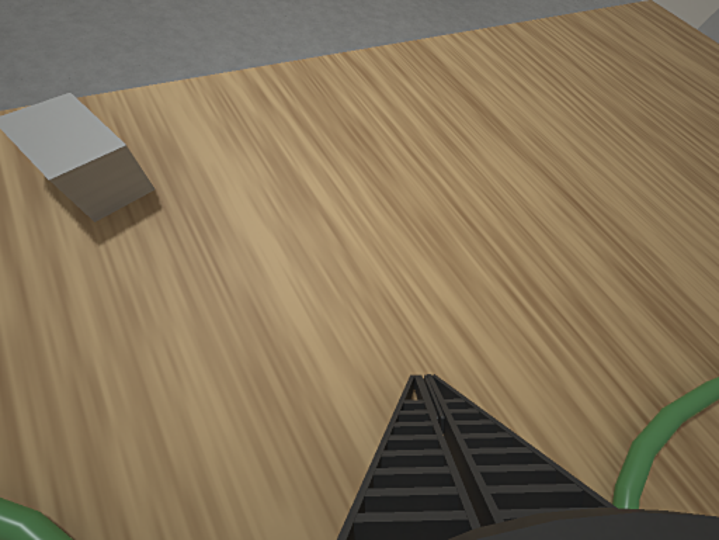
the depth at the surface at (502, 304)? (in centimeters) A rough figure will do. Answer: Close to 12 cm.
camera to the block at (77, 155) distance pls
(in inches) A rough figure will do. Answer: Roughly 4 in from the viewpoint.
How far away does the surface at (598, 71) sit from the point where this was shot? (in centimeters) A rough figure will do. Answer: It's 23 cm away.
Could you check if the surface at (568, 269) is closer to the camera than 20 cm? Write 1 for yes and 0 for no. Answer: 1
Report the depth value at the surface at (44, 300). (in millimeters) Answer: About 94 mm from the camera.
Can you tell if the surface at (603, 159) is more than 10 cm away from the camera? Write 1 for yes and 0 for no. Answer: 1
